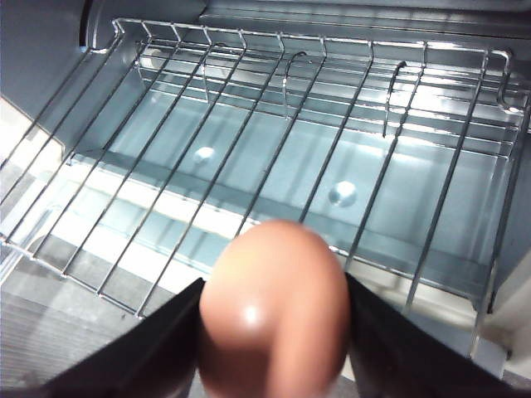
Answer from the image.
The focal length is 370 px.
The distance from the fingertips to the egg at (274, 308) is 4 cm.
